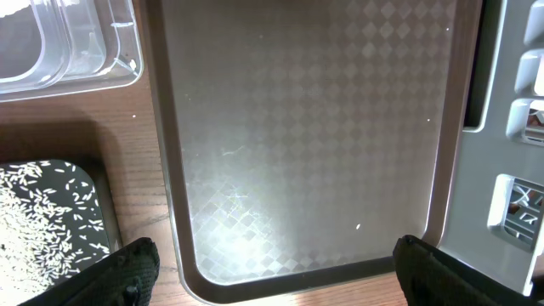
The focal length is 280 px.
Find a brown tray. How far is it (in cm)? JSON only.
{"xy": [301, 85], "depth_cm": 25.4}
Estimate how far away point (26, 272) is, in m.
0.245
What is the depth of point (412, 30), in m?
0.263
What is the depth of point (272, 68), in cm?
24.5
